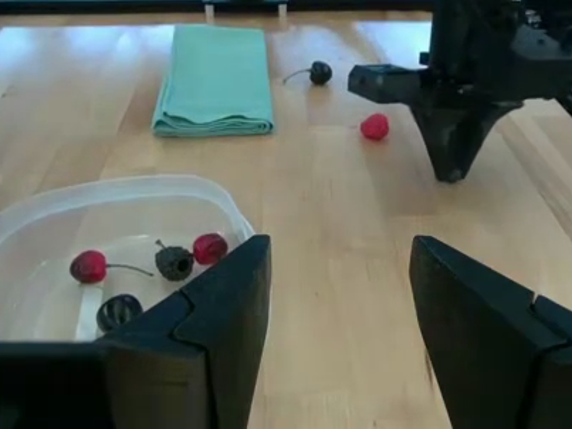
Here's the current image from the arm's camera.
What's the planar correction from the current tool axis to the tupperware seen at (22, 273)? Answer in cm. Just the number. Positive means left and down.
[+20, +11]
What's the along-axis gap between the gripper tips and the tupperware? Answer in cm. Just the number.
17
